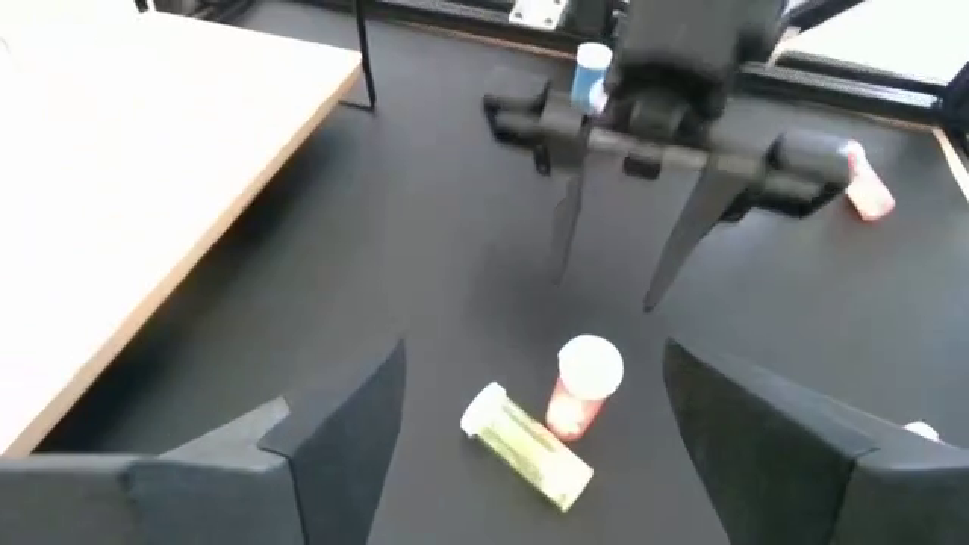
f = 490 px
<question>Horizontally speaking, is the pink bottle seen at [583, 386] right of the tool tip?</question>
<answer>yes</answer>
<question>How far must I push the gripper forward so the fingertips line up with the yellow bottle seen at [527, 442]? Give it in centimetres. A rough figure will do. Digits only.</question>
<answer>9</answer>
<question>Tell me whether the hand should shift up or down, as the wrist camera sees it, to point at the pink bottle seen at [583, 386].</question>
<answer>down</answer>
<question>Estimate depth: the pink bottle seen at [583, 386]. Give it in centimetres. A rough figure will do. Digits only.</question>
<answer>21</answer>
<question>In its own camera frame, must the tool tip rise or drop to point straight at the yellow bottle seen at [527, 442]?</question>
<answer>down</answer>
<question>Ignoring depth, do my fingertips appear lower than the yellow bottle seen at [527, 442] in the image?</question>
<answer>no</answer>
